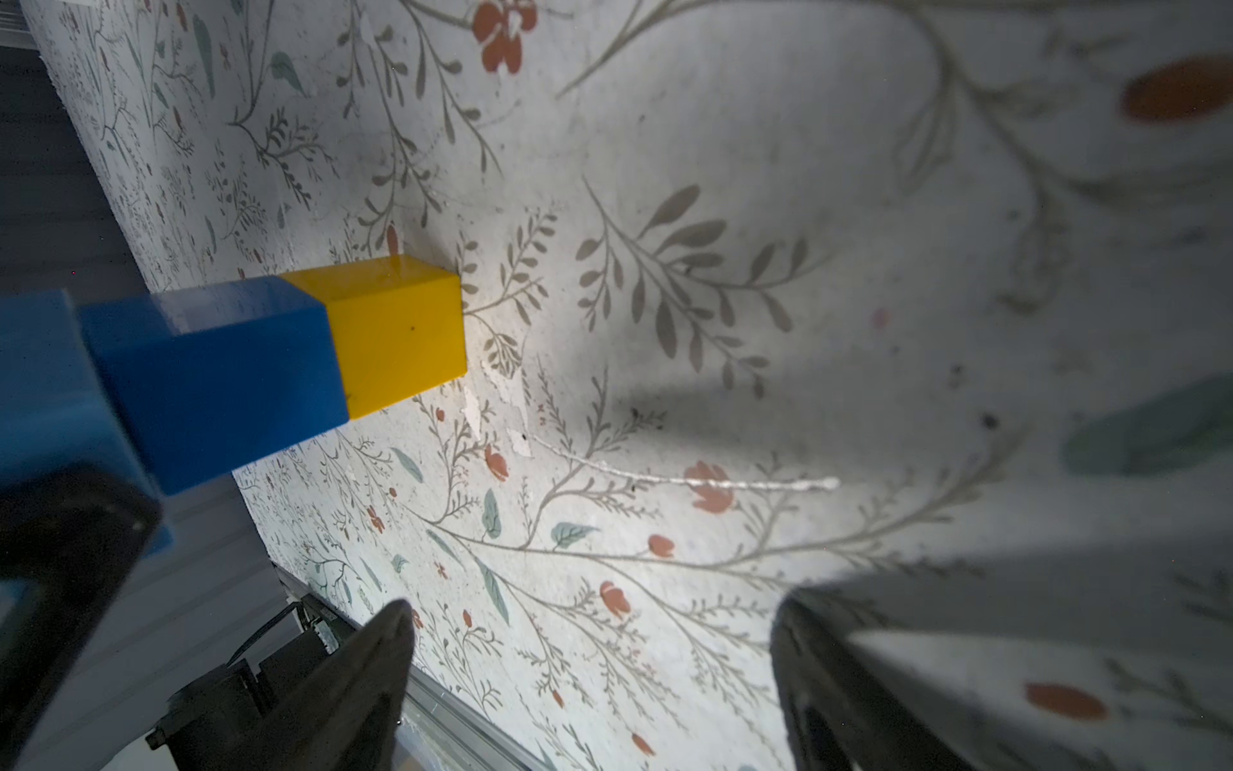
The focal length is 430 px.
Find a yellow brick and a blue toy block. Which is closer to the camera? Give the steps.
Yellow brick: at (392, 301), depth ≈ 11.7 cm
Blue toy block: at (216, 362), depth ≈ 9.3 cm
Comparison: 9.3 < 11.7
Closer: blue toy block
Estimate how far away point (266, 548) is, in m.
0.658
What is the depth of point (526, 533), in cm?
15.3
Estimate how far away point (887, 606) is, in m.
0.080
